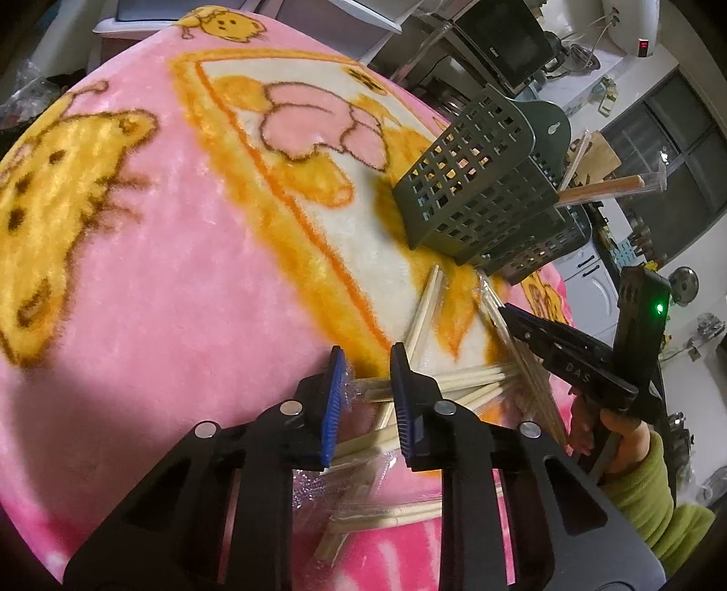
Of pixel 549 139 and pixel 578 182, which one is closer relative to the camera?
pixel 549 139

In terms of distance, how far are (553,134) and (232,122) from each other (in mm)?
266

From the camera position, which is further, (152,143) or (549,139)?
(549,139)

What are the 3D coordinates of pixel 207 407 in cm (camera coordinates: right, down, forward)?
(-5.5, 4.1, 8.1)

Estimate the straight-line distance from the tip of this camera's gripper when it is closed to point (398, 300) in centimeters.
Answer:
4.8

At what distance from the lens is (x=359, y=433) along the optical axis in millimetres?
111

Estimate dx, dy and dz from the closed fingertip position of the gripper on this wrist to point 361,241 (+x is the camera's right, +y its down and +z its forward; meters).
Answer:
(0.000, -0.064, 0.039)

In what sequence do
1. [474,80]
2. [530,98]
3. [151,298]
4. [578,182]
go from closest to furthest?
1. [151,298]
2. [530,98]
3. [474,80]
4. [578,182]

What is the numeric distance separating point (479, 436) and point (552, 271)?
500 mm

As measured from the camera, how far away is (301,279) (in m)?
0.130

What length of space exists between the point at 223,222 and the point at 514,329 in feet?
0.733

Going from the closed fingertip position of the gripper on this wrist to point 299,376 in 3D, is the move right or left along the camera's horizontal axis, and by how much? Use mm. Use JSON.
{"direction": "left", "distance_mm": 26}

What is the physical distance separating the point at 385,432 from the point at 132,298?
118 mm

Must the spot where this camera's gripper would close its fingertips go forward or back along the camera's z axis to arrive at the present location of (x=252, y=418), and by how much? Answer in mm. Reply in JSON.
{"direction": "back", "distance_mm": 41}

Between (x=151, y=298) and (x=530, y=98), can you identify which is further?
(x=530, y=98)

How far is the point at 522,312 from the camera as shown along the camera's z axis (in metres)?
0.225

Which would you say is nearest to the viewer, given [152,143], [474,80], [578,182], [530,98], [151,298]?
[151,298]

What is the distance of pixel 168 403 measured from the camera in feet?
0.241

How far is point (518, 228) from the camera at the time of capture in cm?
19.5

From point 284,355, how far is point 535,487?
0.099 metres

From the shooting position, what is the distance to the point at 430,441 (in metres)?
0.066

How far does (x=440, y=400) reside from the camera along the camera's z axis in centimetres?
8.0

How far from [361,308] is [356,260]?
0.030 meters

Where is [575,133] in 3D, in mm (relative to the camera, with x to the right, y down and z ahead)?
(1611, -1182, 1407)

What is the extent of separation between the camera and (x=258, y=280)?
11.7 cm

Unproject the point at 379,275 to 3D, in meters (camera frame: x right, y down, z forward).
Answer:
(0.010, -0.009, 0.164)

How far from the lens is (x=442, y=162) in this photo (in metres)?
0.184
